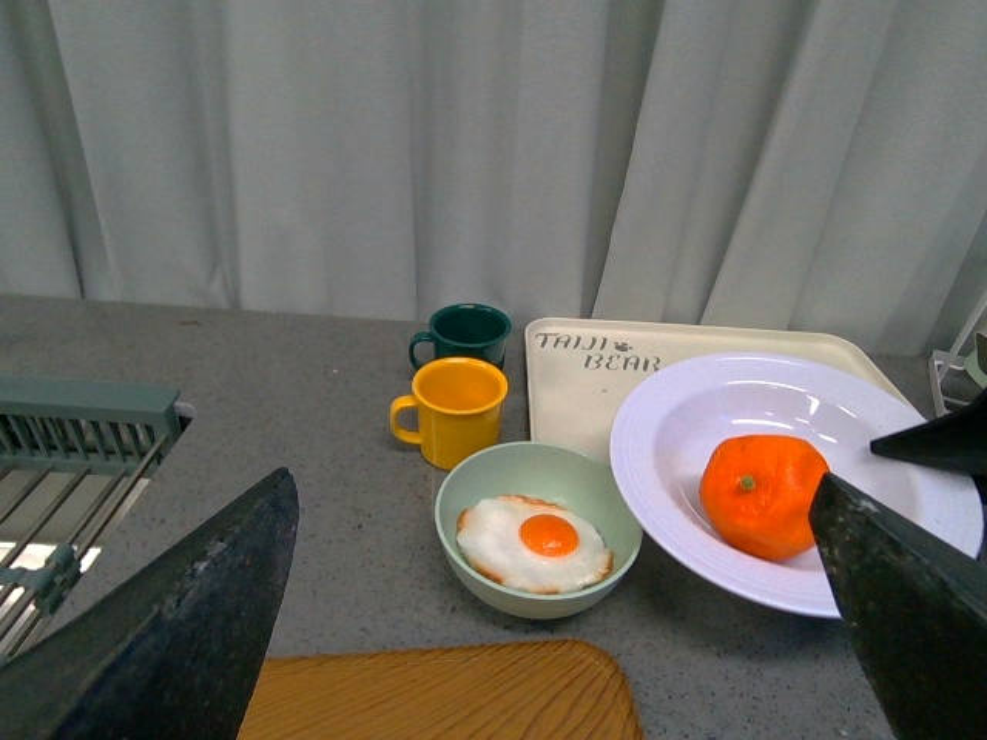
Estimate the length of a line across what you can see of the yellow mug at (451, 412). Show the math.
Actual size ≈ 9.3 cm
Edges: (421, 452), (489, 364)
Size in the image = √((489 - 421)² + (452 - 364)²) = 111 px
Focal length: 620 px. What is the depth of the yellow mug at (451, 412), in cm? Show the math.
Depth = focal length × actual size / size in the image = 620 × 9.3 / 111 = 51.9 cm
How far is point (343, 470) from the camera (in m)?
0.508
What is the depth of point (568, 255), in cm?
66.9
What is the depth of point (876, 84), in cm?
56.6
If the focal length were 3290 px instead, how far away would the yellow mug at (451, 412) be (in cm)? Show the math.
Depth = focal length × actual size / size in the image = 3290 × 9.3 / 111 = 275.6 cm
